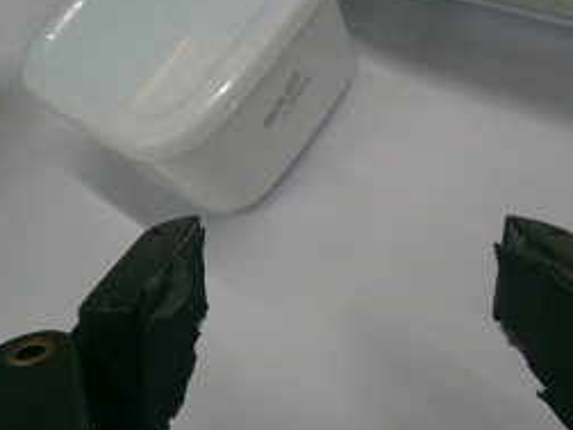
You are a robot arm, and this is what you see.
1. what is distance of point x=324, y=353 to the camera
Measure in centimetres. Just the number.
18.3
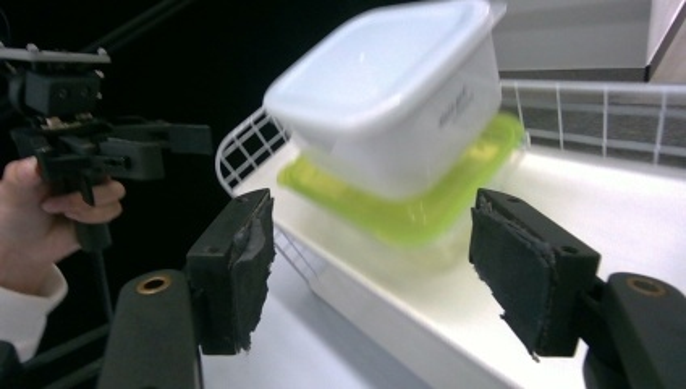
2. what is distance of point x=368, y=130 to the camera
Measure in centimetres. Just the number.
16.7
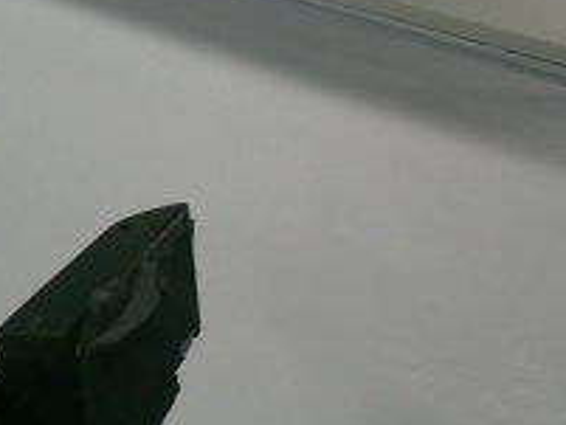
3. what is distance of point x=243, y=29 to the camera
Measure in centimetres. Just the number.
29.7
